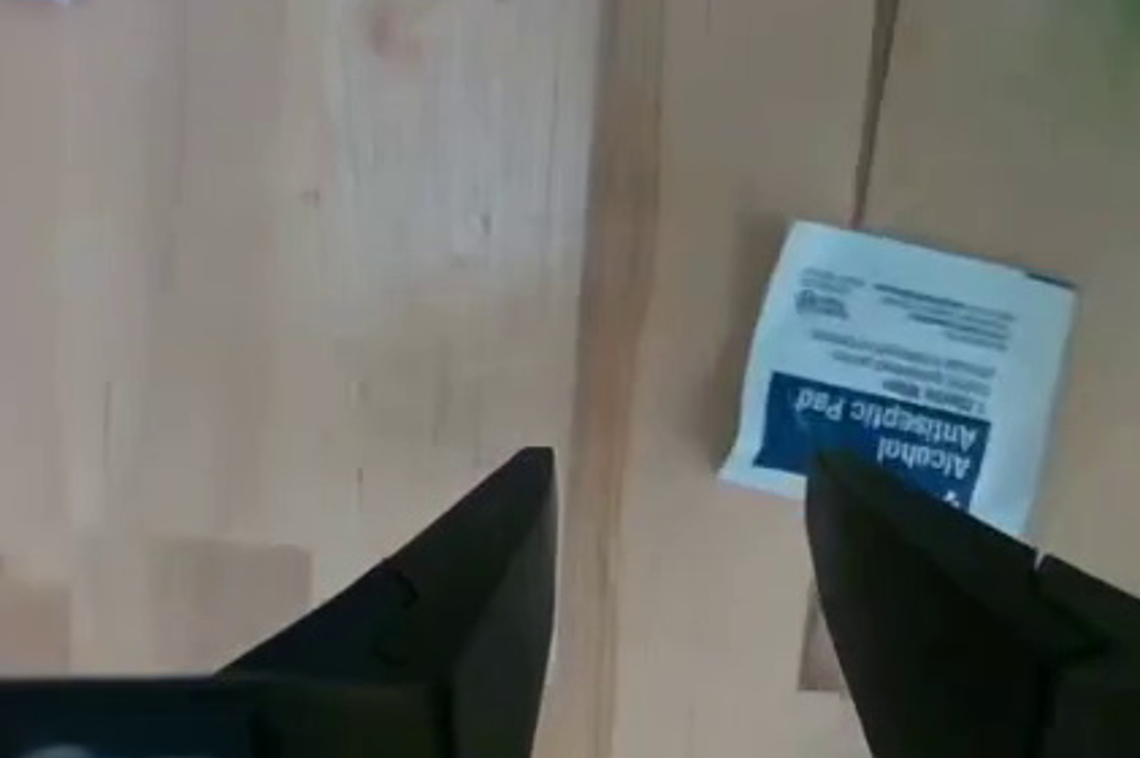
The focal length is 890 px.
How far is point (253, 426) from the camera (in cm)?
15.3
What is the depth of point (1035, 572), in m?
0.076
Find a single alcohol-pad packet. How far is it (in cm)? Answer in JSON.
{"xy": [908, 391], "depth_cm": 14.7}
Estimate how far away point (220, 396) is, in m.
0.152
